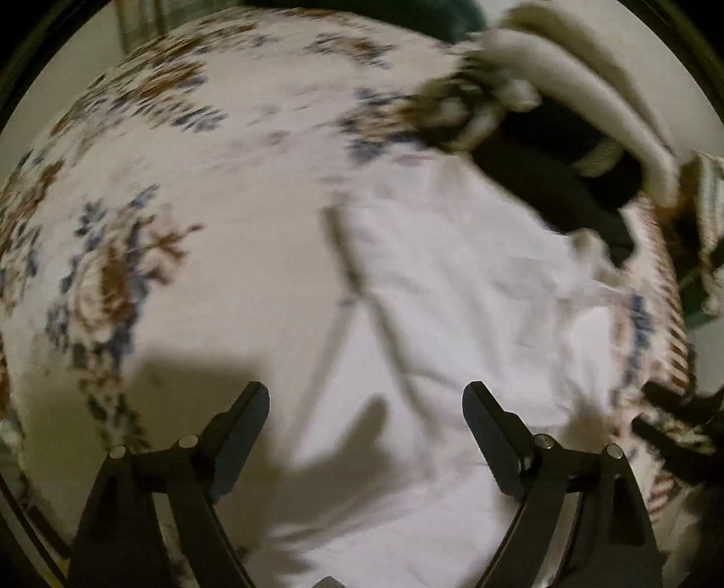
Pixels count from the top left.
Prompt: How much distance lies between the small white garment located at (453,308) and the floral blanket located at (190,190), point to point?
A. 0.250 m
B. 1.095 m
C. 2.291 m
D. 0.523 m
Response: A

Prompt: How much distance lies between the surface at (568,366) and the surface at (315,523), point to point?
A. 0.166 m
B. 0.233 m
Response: B

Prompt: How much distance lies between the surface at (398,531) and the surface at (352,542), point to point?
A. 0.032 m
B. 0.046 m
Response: A

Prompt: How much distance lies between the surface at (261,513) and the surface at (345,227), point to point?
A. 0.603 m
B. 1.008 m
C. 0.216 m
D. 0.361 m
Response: C

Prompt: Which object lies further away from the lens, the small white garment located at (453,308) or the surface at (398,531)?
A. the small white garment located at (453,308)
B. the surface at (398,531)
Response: A

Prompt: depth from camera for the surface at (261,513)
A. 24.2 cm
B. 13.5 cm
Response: B

